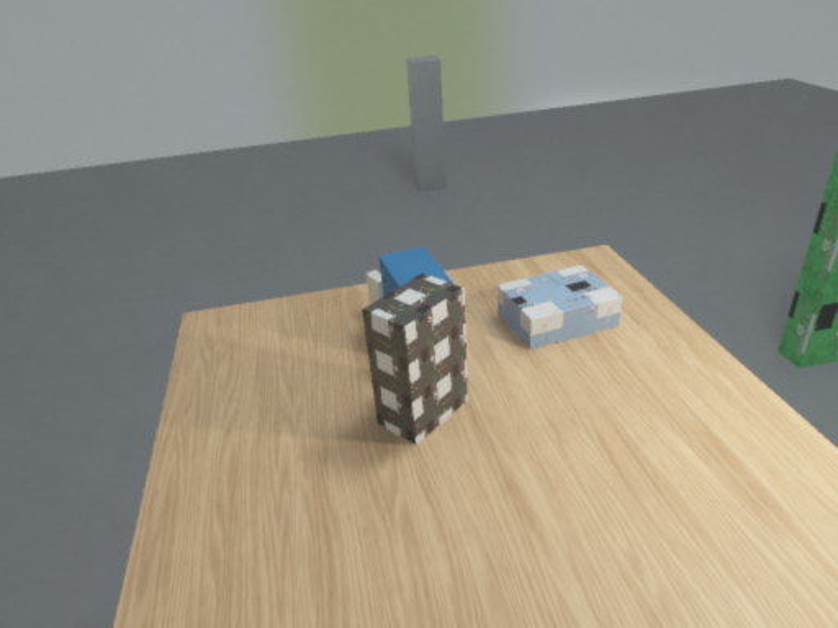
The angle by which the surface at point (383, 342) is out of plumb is 0 degrees.
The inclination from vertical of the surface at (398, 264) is 89 degrees.
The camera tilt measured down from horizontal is 32 degrees.
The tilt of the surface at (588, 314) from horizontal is 89 degrees.
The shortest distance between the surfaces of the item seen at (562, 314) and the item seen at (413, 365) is 145 mm.
